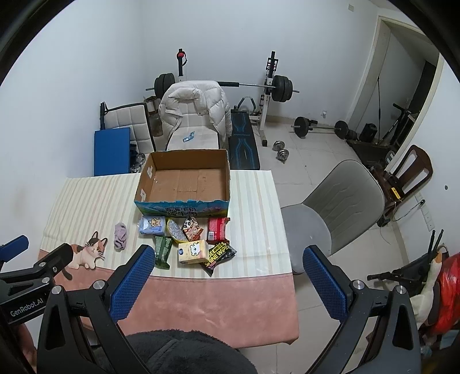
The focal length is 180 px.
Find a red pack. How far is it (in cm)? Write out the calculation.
Location: (217, 229)
Endpoints: (207, 230), (225, 230)
Size in the image = 225 - 207 = 18 px
True size ≈ 6.2 cm
Distance = focal length * true size / size in the image = 180 * 6.2 / 18 = 62.0 cm
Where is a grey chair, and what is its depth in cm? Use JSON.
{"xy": [339, 201], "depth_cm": 85.4}
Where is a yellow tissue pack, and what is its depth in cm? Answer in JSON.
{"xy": [193, 252], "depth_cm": 52.7}
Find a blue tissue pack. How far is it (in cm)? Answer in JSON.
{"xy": [152, 225], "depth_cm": 60.1}
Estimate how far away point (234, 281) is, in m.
0.531
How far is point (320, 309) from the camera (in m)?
0.988
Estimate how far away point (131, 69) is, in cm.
129.7
